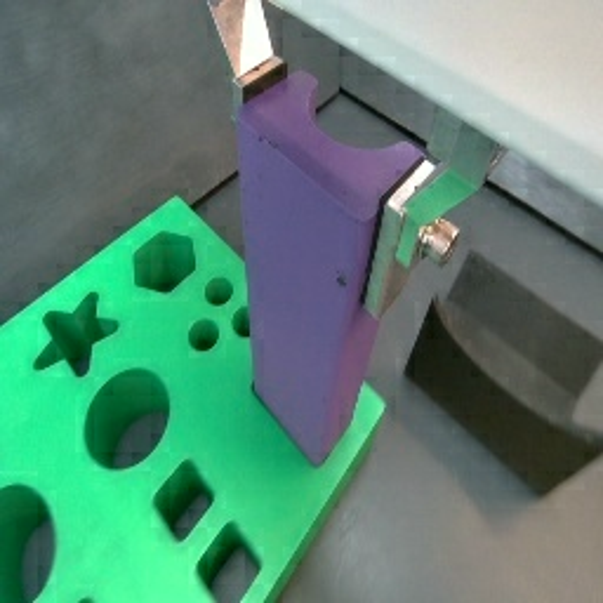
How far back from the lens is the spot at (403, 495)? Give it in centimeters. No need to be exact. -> It's about 26 cm away.
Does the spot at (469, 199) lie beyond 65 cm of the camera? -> no
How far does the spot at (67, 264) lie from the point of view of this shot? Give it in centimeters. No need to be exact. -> Depth: 33 cm.
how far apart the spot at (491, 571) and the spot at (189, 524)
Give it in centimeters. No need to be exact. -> I get 20 cm.
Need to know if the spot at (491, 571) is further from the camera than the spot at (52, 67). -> no
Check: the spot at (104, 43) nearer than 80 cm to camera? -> yes
